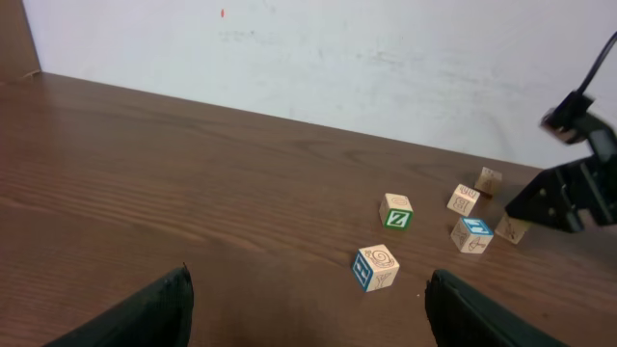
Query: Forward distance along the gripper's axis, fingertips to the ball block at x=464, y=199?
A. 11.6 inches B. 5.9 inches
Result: A.
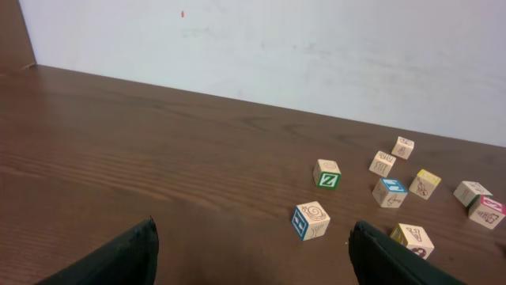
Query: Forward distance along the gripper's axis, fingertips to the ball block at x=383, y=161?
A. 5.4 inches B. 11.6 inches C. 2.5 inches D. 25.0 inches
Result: B.
